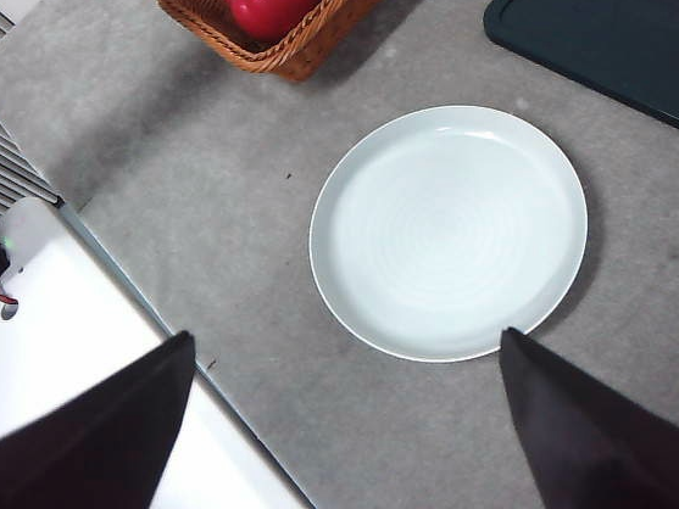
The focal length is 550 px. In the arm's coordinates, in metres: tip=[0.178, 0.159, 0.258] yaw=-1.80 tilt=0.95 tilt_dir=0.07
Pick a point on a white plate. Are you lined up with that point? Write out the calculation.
White plate: pixel (449, 230)
Going straight down, the gripper lands at: (501, 459)
Gap right in the image: about -0.014 m
Gap up in the image: about 0.144 m
Image right, in the arm's axes = (cos(yaw), sin(yaw)) = (cos(-1.80), sin(-1.80)) = (-0.227, -0.974)
Image up, in the arm's axes = (-sin(yaw), cos(yaw)) = (0.974, -0.227)
Move = gap right * image right + gap up * image up = -0.014 * (-0.227, -0.974) + 0.144 * (0.974, -0.227) = (0.143, -0.019) m
New position = tip + move = (0.178, 0.159) + (0.143, -0.019) = (0.321, 0.140) m
Length of the move = sqrt(0.143^2 + (-0.019)^2) = 0.144 m
Lined up (within 0.02 m)? 0.144 >= 0.02, so no
